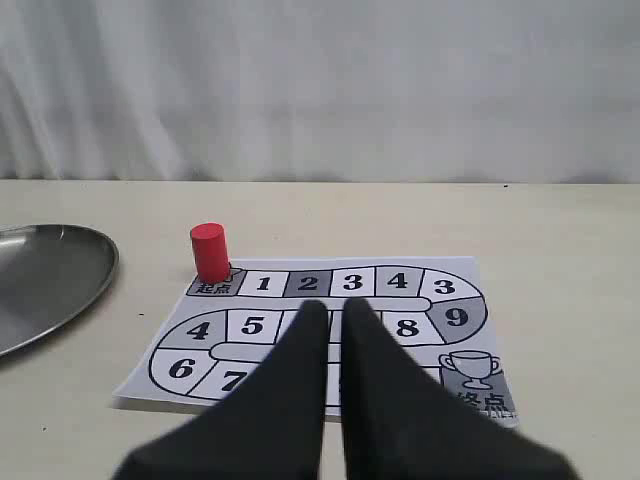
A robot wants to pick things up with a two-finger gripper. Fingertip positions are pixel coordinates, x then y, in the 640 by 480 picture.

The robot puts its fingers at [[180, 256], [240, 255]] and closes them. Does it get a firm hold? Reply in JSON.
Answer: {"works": true}

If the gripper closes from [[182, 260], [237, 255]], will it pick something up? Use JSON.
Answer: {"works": true}

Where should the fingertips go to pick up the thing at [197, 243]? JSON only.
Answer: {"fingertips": [[184, 260], [237, 250]]}

